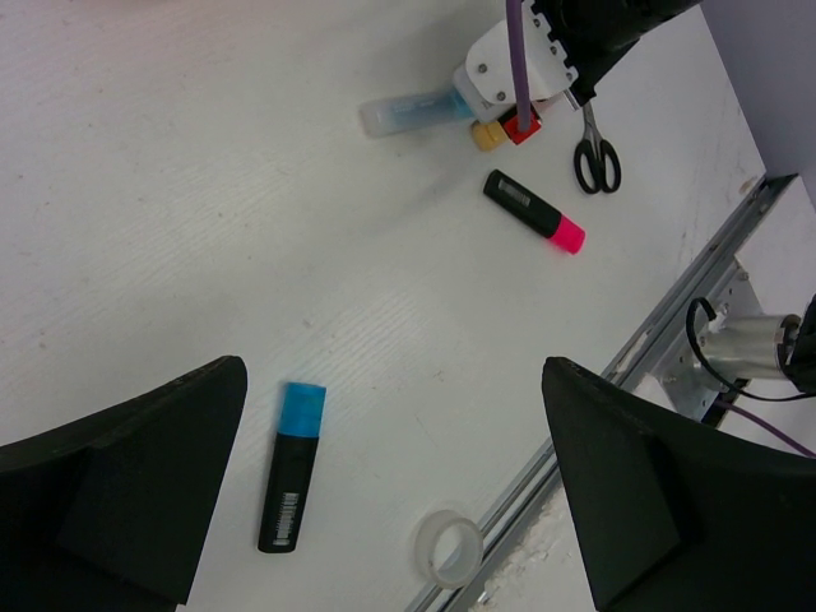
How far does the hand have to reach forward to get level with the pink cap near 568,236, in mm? 241 millimetres forward.
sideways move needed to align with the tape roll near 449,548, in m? Maybe 0.034 metres to the right.
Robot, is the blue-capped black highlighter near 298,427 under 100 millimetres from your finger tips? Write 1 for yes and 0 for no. 0
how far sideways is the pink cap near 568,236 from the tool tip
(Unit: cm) Looks like 14.1 centimetres to the right.
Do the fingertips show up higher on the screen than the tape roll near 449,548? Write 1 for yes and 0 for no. 1.
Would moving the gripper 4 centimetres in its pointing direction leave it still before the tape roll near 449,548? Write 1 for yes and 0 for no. 0
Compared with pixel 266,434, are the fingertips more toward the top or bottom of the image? The fingertips are closer to the top edge than pixel 266,434.
